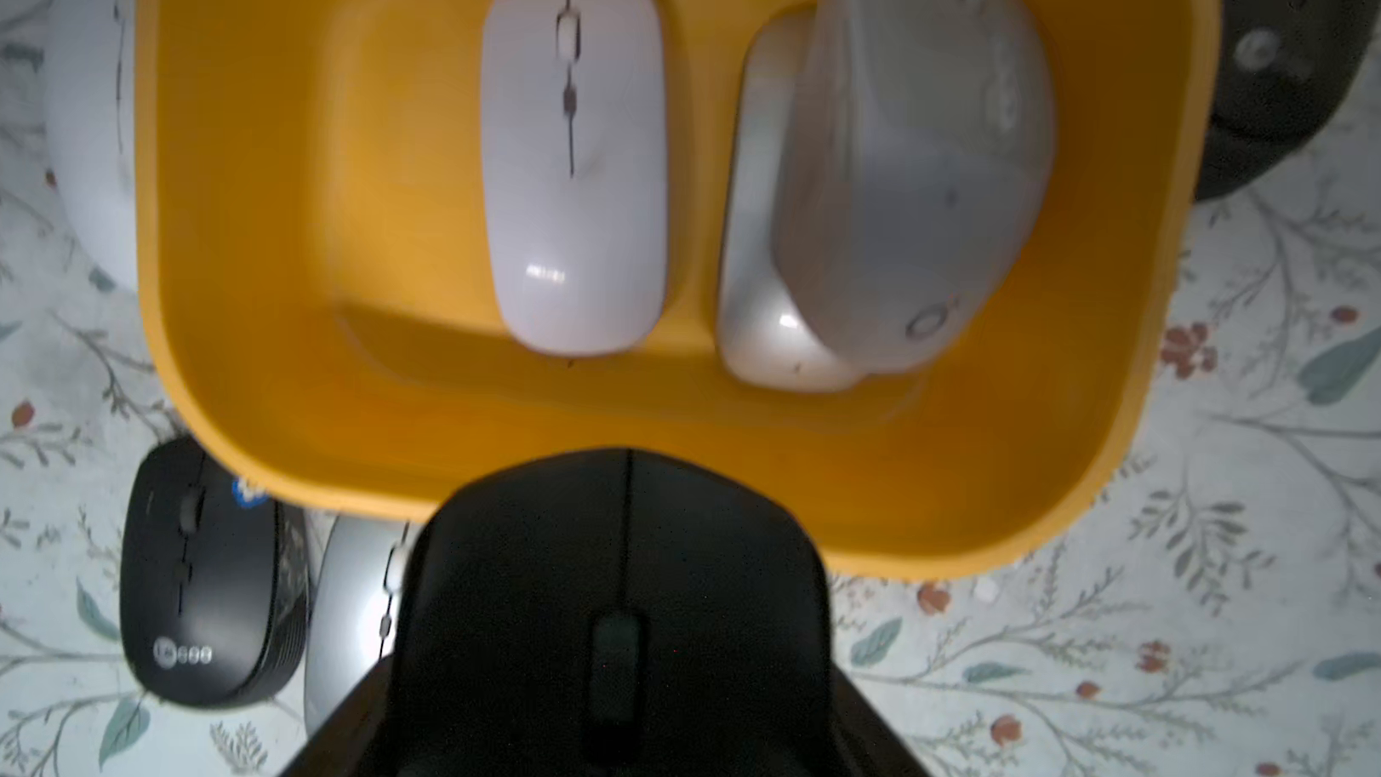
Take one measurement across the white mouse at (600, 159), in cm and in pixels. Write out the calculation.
Real size ≈ 5.5 cm
Opposite edges: (482, 164), (667, 157)
Size in the image = √((667 - 482)² + (164 - 157)²) = 185 px
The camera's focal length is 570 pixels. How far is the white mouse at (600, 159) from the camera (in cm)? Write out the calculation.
Depth = focal length · real size / size in the image = 570 · 5.5 / 185 = 16.9 cm
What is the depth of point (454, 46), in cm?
19.1
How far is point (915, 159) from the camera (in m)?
0.13
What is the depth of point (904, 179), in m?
0.13
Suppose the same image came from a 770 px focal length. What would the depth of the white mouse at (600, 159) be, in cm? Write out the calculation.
Depth = focal length · real size / size in the image = 770 · 5.5 / 185 = 22.9 cm
